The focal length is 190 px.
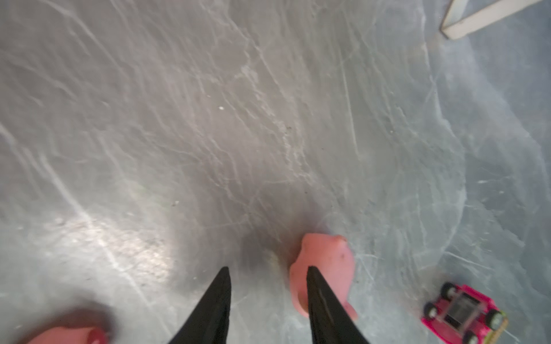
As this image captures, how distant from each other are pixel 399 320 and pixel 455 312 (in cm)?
4.0

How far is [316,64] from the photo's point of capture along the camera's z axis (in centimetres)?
11.6

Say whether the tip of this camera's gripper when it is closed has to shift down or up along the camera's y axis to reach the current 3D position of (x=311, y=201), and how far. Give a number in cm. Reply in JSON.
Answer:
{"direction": "up", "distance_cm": 3.0}

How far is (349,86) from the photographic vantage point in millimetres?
123

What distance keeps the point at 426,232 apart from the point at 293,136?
5.12 inches

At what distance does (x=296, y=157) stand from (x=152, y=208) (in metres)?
0.082

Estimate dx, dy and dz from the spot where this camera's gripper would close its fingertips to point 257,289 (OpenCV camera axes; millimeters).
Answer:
(-6, 20, 23)

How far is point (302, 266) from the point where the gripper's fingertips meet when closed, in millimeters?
27

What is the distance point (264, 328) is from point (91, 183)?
4.83 inches

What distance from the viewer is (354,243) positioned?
13.3 cm

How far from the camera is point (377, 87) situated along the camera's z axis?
0.129 m

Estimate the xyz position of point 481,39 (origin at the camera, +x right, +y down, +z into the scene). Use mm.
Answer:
(167, -92, 151)

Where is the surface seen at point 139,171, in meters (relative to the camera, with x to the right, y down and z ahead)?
(-0.064, 0.003, 0.096)

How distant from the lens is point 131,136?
0.094 metres

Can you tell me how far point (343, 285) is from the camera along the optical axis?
106 millimetres

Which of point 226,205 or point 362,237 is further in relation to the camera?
point 362,237

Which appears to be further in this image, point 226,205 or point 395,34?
point 395,34

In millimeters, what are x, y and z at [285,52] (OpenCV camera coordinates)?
(9, -61, 111)

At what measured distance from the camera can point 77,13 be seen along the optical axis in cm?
8.5

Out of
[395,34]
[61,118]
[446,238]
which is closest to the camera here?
[61,118]

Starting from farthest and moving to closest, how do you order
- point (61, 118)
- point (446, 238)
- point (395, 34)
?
1. point (446, 238)
2. point (395, 34)
3. point (61, 118)

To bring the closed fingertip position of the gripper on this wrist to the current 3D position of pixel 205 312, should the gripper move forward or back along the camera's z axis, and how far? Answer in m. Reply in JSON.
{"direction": "back", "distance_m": 0.028}

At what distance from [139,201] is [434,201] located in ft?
0.659

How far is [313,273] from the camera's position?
0.085 m

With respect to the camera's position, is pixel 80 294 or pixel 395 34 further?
pixel 395 34

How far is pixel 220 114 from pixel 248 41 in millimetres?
40

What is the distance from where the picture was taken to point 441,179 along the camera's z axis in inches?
5.92
